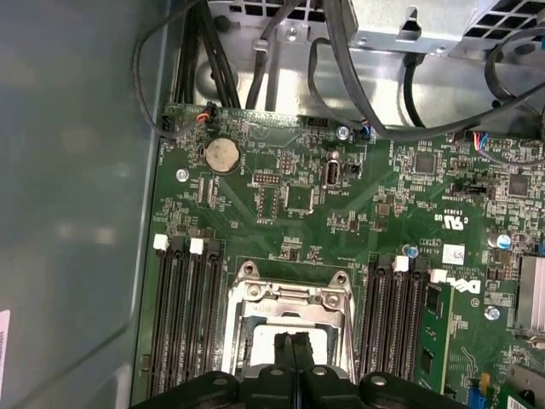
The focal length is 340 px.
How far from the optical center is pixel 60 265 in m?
0.13

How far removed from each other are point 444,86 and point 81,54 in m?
0.21

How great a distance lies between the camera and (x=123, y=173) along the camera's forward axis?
6.72 inches

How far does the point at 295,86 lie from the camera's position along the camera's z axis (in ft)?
0.72

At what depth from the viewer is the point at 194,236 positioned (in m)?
0.20

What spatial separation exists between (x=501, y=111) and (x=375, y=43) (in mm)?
106

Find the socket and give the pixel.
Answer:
(293, 293)

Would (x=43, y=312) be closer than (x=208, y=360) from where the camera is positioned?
Yes

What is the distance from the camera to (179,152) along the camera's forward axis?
20.7 centimetres

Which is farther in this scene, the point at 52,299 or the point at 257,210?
the point at 257,210

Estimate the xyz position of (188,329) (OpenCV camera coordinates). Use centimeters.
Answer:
(-4.9, 7.2, 20.0)

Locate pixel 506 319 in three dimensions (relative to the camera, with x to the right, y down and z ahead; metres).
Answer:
(0.142, 0.067, 0.201)

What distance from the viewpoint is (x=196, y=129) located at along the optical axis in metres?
0.21

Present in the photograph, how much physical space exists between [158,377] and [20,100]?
0.17 m

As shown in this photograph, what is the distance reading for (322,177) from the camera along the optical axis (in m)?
0.20

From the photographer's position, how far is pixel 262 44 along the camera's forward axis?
21.9 cm

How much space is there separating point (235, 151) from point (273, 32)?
87 mm

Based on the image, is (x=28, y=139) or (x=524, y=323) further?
(x=524, y=323)
